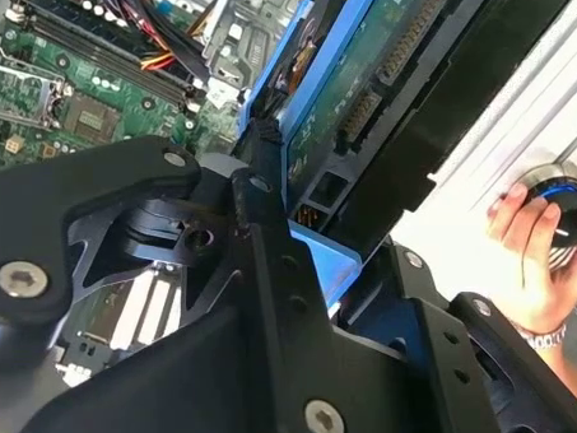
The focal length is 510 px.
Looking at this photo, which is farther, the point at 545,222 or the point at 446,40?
the point at 545,222

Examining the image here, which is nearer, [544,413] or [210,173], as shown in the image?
[544,413]

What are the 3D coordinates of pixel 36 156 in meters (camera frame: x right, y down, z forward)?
(-0.230, -0.055, 0.451)

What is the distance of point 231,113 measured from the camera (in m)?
0.43

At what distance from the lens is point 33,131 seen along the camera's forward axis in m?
0.44

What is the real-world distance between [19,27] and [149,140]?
1.150ft

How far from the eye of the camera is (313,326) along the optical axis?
7.8 centimetres

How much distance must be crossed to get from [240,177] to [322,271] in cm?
3.0

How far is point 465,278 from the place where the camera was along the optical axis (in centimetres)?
54.6

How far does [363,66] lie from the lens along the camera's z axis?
0.363ft

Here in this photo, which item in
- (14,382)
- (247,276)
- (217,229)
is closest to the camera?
(14,382)

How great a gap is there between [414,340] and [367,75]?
0.178 ft

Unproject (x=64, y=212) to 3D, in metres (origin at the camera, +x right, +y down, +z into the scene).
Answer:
(-0.035, -0.001, 0.078)

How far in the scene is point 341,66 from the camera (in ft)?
0.41

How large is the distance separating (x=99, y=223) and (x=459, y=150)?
0.42 meters

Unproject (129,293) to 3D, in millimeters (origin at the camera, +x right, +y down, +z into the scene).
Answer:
(-155, 75, 489)

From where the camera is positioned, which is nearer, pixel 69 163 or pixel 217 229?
pixel 69 163

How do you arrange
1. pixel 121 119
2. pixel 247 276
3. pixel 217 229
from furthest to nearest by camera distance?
pixel 121 119 → pixel 217 229 → pixel 247 276

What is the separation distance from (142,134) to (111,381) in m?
0.40

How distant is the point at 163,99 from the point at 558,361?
48.4 centimetres

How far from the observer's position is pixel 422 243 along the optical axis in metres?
0.52

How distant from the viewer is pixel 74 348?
39.9 cm

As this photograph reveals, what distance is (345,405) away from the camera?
67 millimetres
